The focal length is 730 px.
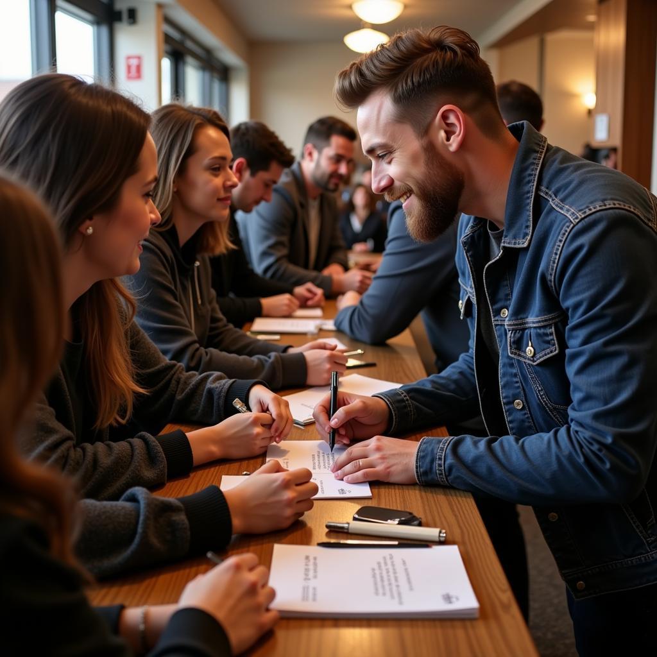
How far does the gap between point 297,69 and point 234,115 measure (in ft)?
3.37

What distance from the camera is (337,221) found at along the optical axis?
13.5 ft

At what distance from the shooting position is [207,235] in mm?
2180

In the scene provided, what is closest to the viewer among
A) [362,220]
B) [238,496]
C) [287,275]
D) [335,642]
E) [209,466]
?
[335,642]

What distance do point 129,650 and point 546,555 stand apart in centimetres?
240

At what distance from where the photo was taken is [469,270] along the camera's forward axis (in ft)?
4.76

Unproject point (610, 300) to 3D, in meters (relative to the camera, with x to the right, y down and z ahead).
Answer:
(0.42, -0.04, 1.09)

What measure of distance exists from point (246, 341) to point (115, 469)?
112 cm

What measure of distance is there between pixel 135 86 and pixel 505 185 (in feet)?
13.9

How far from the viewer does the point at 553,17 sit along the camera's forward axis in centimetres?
698

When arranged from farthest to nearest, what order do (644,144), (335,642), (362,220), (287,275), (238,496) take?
(362,220) → (644,144) → (287,275) → (238,496) → (335,642)

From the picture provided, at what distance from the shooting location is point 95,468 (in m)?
1.11

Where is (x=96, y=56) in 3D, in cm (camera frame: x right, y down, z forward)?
(-154, -181, 484)

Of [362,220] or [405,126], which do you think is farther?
[362,220]

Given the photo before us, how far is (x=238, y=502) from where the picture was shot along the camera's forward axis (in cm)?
103

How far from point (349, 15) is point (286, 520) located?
7445 millimetres

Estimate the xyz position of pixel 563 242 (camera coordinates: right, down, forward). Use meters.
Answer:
(0.38, -0.14, 1.17)

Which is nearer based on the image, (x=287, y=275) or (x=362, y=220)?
(x=287, y=275)

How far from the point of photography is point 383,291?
88.7 inches

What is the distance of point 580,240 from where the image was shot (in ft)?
3.72

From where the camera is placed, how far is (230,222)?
3105 mm

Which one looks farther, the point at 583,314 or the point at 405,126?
the point at 405,126

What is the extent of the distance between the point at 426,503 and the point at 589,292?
0.41 m
